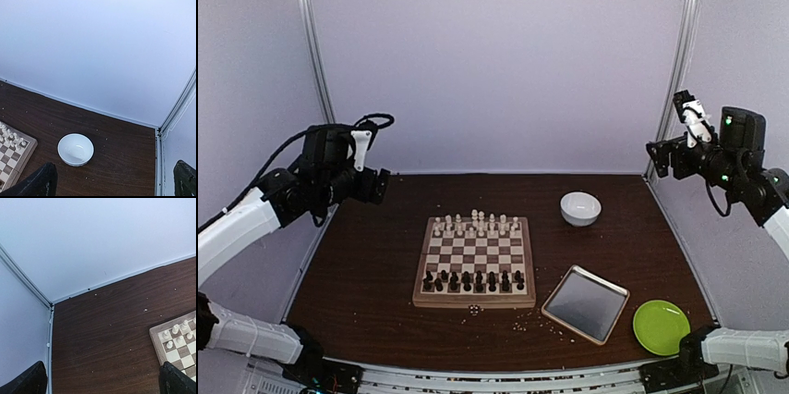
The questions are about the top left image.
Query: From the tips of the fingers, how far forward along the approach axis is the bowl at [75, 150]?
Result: Around 28 centimetres forward.
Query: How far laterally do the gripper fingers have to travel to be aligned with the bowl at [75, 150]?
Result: 14 centimetres to the left or so.
